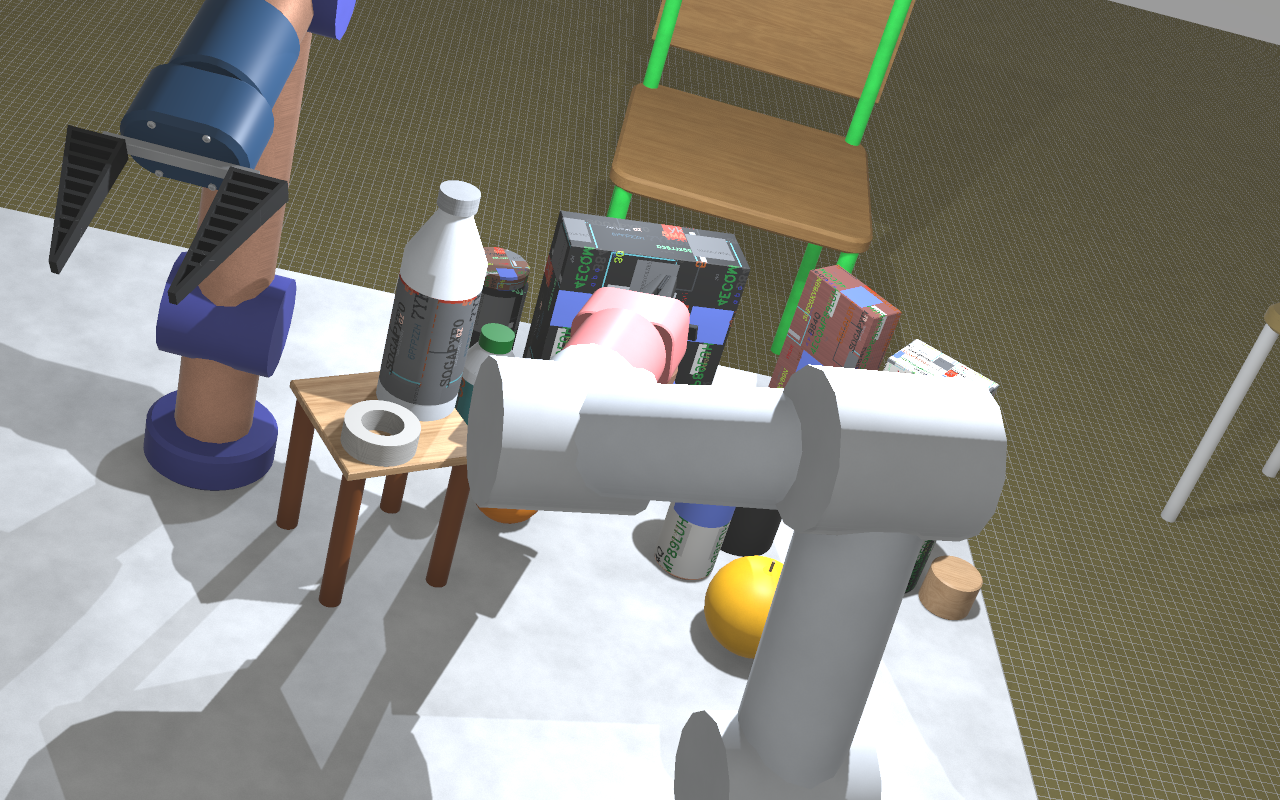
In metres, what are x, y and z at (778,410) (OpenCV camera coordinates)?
(0.080, 0.006, 0.921)

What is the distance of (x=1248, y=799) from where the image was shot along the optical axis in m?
2.39

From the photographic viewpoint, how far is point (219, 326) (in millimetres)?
1228

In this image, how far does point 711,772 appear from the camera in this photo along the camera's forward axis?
994 millimetres

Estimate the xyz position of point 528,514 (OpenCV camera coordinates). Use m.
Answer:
(-0.094, 0.096, 1.345)

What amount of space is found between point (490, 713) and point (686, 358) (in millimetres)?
414

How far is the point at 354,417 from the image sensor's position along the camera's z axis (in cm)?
117.1

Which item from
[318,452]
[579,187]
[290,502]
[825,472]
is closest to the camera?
[825,472]

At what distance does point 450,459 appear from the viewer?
1.19m

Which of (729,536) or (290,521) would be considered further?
(729,536)

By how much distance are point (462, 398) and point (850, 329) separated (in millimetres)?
361

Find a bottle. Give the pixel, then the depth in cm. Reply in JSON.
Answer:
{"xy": [435, 307], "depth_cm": 116.4}

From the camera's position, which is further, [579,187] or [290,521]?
[579,187]

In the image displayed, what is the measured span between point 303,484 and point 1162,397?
253.9 centimetres

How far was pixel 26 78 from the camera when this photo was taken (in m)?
3.28

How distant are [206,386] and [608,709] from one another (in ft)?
1.33

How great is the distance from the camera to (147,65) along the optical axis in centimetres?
346.9

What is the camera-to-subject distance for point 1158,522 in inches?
117.27
